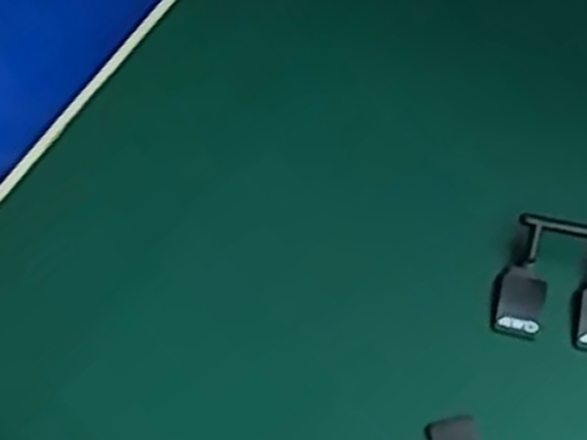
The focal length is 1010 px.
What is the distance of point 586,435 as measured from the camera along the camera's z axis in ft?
0.729

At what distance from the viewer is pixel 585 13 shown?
12.47 inches

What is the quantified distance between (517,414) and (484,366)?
0.048ft

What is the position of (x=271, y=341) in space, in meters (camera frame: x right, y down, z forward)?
(-0.005, 0.031, 0.257)

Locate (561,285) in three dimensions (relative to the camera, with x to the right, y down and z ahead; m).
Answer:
(0.065, 0.016, 0.242)

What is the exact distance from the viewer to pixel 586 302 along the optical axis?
23.7 centimetres

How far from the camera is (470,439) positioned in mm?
220

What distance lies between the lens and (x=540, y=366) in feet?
0.758

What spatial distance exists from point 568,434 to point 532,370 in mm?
17

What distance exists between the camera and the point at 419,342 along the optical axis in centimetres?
24.1

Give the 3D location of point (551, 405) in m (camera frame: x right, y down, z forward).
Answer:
(0.059, 0.042, 0.225)

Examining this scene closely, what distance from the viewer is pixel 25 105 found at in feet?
3.646

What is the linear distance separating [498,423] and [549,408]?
0.013 m

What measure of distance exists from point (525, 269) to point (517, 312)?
0.040 ft

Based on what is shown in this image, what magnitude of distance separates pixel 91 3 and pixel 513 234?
0.914 m

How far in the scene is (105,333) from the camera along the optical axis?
0.898ft

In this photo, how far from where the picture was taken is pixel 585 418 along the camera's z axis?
0.224 m
